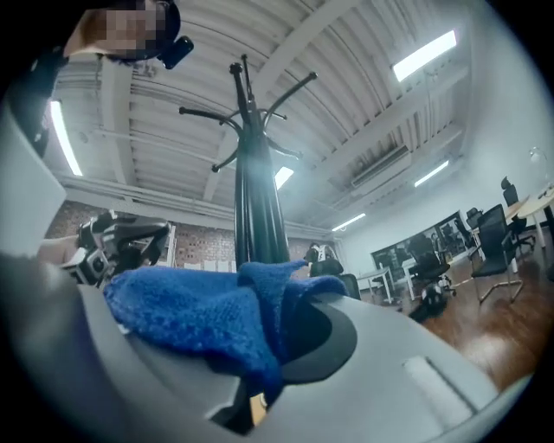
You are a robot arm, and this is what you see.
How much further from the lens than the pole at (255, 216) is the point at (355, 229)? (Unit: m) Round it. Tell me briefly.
4.6 m behind.
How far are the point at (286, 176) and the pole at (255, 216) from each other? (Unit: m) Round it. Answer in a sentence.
That's roughly 1.7 m.
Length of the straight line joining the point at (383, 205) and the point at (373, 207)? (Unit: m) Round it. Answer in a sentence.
My estimate is 0.3 m.
